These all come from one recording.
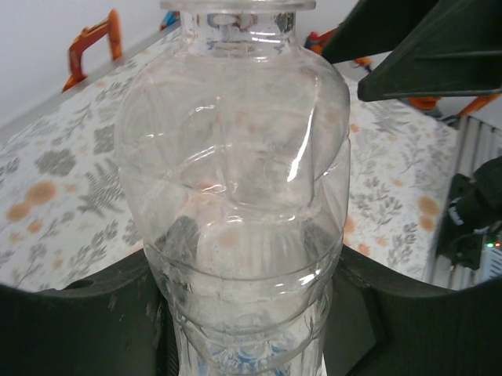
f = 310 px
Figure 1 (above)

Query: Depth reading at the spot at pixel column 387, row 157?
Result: 0.617 m
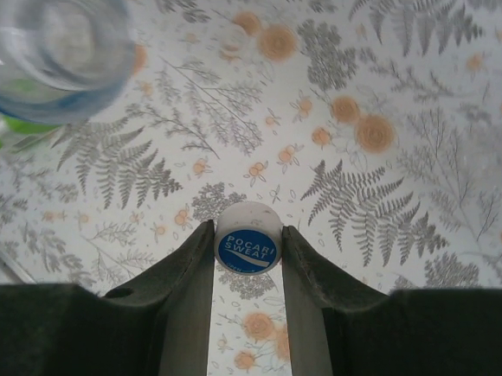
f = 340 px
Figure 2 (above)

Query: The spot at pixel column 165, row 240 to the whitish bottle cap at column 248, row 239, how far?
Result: 0.253 m
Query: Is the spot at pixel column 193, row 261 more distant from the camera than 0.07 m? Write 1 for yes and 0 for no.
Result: 1
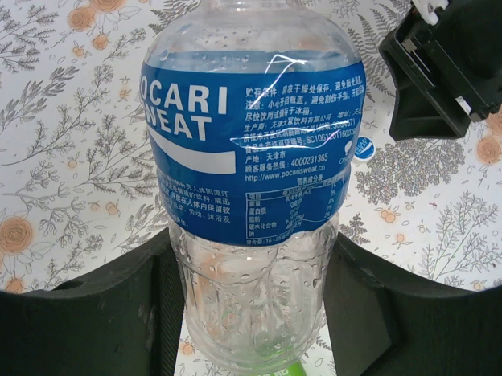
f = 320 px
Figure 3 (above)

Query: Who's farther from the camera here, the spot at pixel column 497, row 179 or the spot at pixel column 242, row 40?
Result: the spot at pixel column 497, row 179
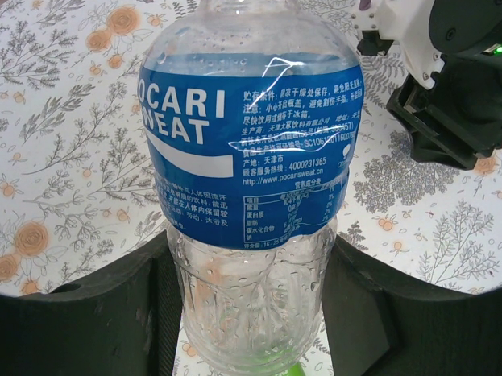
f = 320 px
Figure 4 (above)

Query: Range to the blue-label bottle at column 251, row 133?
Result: 0.068 m
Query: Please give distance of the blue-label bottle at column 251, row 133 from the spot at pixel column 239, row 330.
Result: 0.075 m
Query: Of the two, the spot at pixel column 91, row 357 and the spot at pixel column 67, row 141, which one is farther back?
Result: the spot at pixel column 67, row 141
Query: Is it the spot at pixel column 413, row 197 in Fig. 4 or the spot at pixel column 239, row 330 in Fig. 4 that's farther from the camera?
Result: the spot at pixel column 413, row 197 in Fig. 4
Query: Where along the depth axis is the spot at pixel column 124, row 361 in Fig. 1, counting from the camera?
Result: 0.073 m
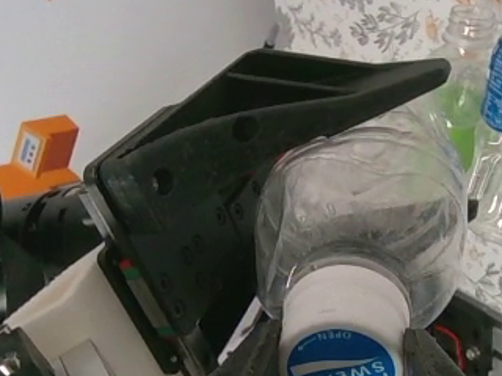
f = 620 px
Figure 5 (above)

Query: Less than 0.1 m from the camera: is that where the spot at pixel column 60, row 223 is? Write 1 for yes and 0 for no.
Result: 0
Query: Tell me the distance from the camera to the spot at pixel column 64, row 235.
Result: 0.235 m
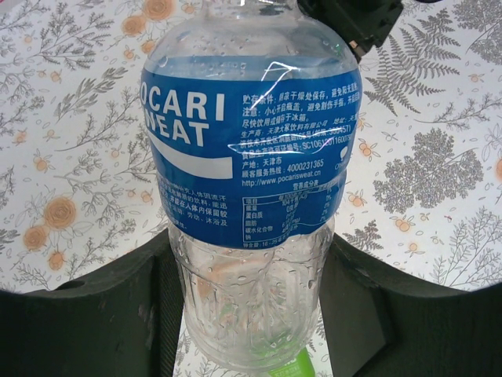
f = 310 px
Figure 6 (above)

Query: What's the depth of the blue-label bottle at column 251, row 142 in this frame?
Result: 0.069 m
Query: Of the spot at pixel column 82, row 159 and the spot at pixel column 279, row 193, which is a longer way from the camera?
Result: the spot at pixel column 82, row 159
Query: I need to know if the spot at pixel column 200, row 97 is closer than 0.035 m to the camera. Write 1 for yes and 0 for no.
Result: 0
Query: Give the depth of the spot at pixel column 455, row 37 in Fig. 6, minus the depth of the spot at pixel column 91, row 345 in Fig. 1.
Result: 0.321 m
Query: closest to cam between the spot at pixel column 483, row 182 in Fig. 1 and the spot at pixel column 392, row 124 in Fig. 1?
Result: the spot at pixel column 483, row 182 in Fig. 1
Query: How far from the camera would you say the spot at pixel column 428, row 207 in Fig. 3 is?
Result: 0.347 m
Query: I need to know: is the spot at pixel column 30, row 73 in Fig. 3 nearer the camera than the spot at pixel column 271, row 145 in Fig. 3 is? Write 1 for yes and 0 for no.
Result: 0
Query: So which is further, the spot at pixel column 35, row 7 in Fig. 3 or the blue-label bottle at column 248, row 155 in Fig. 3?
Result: the spot at pixel column 35, row 7 in Fig. 3
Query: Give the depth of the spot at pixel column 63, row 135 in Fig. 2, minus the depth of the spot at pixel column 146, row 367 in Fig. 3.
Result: 0.299 m
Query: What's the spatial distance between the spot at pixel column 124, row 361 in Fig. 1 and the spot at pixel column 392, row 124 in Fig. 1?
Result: 0.720 m
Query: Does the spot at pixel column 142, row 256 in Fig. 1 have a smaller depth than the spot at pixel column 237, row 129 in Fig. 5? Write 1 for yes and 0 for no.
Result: 1
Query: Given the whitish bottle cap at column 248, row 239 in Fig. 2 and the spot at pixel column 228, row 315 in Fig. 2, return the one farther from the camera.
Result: the spot at pixel column 228, row 315 in Fig. 2
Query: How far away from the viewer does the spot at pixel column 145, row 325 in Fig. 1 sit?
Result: 0.083 m
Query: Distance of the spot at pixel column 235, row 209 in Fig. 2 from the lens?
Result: 0.148 m
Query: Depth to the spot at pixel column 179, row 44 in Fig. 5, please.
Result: 0.760 m
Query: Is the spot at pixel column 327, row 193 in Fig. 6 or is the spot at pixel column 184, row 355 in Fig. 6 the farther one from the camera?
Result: the spot at pixel column 184, row 355 in Fig. 6
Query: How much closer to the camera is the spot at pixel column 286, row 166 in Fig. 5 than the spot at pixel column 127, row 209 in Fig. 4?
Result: 0.167 m
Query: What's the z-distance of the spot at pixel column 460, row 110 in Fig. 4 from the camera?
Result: 0.251 m
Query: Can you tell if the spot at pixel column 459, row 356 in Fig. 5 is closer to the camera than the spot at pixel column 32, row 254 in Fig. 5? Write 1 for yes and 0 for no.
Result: 0
